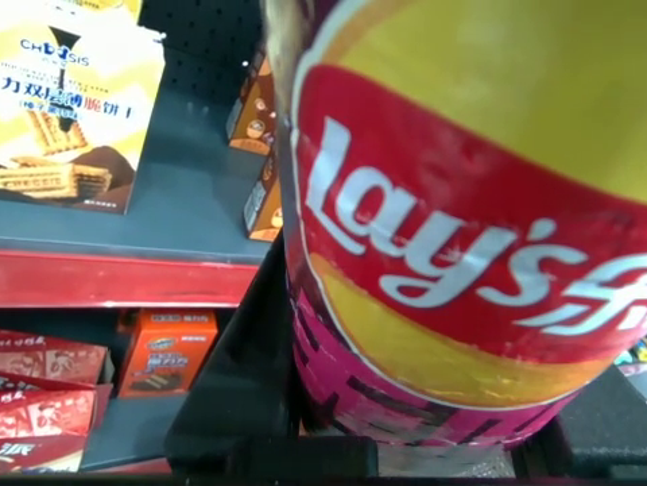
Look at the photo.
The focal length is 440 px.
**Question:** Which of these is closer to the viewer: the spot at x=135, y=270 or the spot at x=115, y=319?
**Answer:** The spot at x=135, y=270.

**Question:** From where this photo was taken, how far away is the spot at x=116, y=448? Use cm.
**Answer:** Around 62.0 cm.

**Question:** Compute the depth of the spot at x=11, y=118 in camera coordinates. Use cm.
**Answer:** Around 29.8 cm.

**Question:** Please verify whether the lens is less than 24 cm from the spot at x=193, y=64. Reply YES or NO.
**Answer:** NO.

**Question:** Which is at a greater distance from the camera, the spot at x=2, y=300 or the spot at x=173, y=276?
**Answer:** The spot at x=173, y=276.

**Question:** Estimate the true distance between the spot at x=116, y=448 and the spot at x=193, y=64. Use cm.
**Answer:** Around 50.7 cm.

